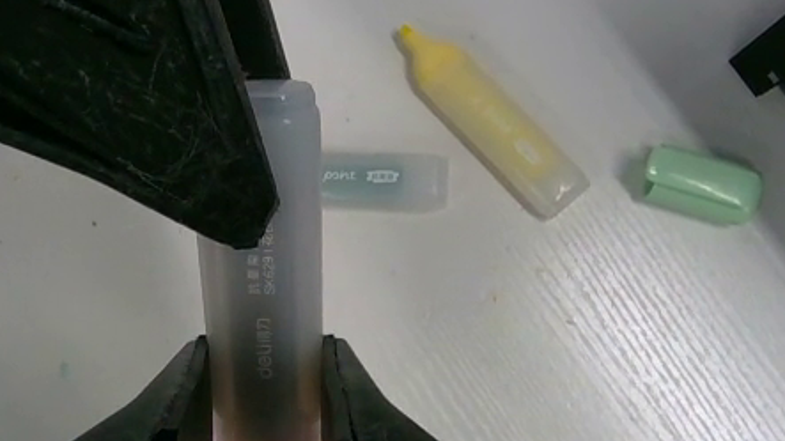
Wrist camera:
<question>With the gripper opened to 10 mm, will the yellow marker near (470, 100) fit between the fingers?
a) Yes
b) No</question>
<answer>b</answer>
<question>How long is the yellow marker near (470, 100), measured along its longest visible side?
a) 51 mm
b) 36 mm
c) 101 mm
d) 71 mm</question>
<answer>c</answer>
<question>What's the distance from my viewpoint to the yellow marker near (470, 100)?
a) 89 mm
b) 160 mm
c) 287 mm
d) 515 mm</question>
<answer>c</answer>
